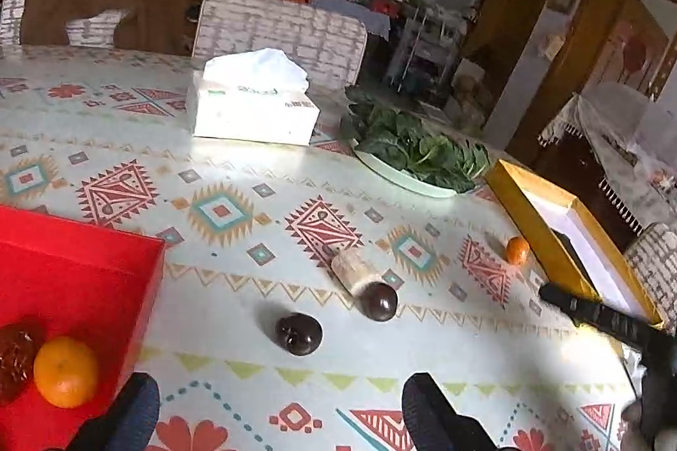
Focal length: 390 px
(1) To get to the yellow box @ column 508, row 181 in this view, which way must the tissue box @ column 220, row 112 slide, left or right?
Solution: right
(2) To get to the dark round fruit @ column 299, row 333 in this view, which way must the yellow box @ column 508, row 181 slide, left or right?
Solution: left
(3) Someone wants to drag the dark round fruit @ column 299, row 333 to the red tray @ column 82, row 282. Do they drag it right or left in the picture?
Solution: left
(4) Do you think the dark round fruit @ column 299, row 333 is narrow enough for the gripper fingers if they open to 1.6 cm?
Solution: no
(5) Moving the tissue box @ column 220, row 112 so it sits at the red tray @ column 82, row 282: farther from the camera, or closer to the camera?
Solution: closer
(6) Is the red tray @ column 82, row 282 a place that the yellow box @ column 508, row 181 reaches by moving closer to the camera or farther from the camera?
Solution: closer
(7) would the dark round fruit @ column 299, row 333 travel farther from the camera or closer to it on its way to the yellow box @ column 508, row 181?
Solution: farther
